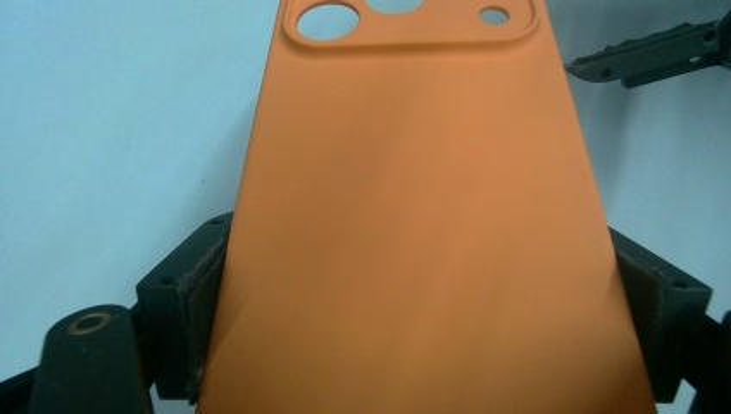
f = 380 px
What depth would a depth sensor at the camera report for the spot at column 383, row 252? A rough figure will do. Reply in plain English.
The depth of the spot at column 383, row 252 is 3 inches.

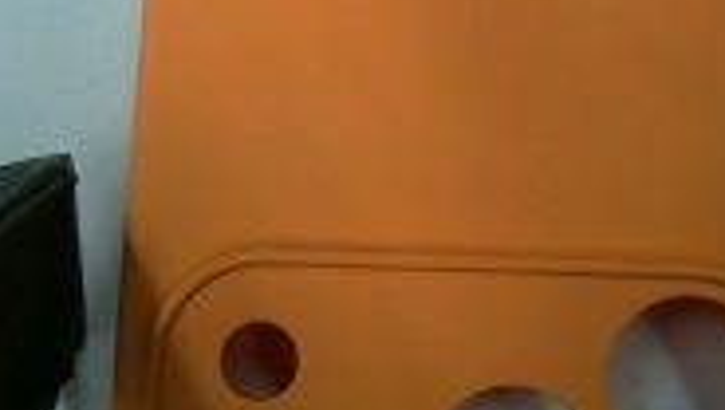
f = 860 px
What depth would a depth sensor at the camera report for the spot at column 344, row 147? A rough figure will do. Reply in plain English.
The depth of the spot at column 344, row 147 is 3 inches.

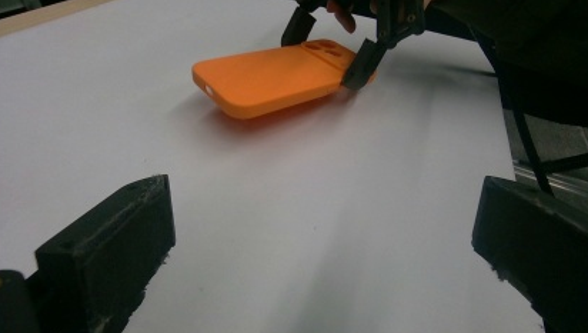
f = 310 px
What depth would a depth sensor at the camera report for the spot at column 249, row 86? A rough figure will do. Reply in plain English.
The depth of the spot at column 249, row 86 is 9 inches.

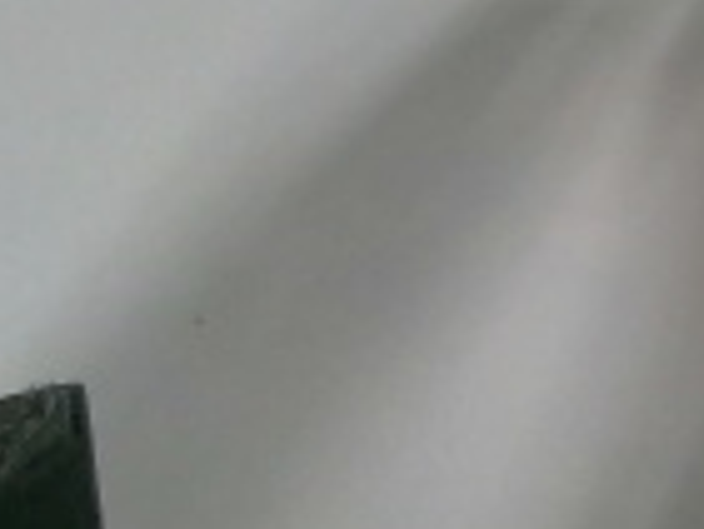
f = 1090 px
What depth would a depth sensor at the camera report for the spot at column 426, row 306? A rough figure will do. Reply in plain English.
The depth of the spot at column 426, row 306 is 8 inches.

